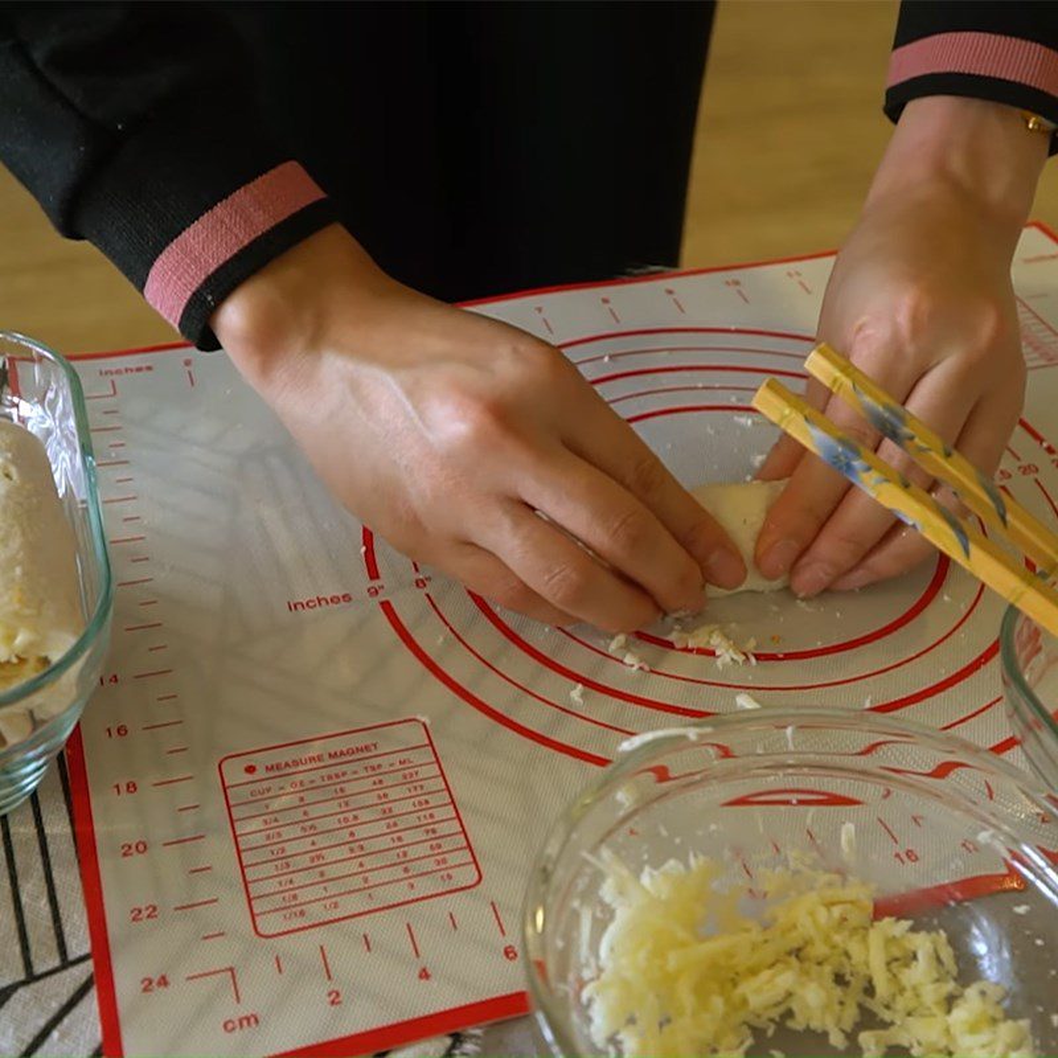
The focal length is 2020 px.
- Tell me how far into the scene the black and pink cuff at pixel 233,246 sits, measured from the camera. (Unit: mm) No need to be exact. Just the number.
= 723
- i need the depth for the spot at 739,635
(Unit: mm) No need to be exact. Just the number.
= 744
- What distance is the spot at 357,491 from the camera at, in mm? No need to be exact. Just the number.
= 735
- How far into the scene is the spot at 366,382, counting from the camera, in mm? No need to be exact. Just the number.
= 721
